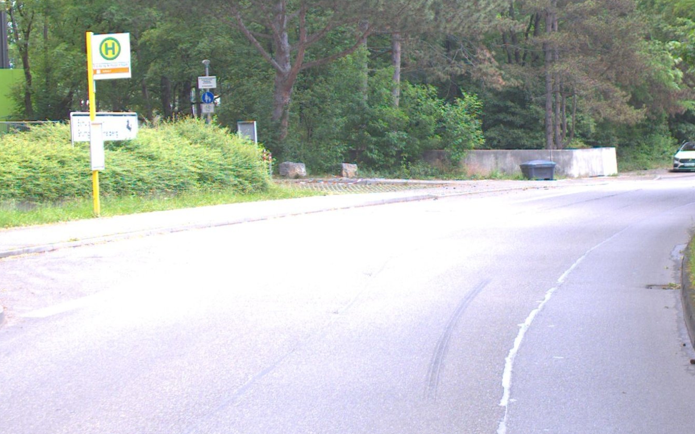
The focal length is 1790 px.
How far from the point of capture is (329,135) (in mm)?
65651

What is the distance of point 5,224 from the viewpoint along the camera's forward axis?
2887cm

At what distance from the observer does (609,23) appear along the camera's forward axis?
68.8m

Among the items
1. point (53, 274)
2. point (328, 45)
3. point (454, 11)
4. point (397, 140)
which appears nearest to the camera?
point (53, 274)

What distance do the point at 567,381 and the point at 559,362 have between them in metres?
0.97

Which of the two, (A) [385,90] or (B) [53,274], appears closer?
(B) [53,274]

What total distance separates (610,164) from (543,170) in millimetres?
4925

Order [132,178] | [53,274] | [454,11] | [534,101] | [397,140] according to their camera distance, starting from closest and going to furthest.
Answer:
[53,274], [132,178], [454,11], [397,140], [534,101]

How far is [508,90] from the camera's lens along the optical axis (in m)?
67.0

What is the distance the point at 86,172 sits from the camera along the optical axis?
34854mm

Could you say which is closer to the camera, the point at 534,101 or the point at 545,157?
the point at 545,157

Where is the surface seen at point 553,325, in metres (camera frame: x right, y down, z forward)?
(1.76, 0.92, 15.19)

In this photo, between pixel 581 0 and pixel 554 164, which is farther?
pixel 581 0

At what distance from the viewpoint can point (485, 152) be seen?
6254 centimetres

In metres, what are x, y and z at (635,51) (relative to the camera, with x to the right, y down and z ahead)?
(11.33, -6.48, 69.95)

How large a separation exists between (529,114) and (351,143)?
56.5ft

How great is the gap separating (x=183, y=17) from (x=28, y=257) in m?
34.1

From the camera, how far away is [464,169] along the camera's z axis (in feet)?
202

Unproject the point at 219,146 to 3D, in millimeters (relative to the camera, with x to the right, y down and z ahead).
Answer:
(-3042, -1671, 42603)

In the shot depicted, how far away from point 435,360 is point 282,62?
52380mm

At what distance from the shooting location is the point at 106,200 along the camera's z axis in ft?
113

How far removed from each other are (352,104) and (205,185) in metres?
19.7

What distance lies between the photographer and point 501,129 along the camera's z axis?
246ft
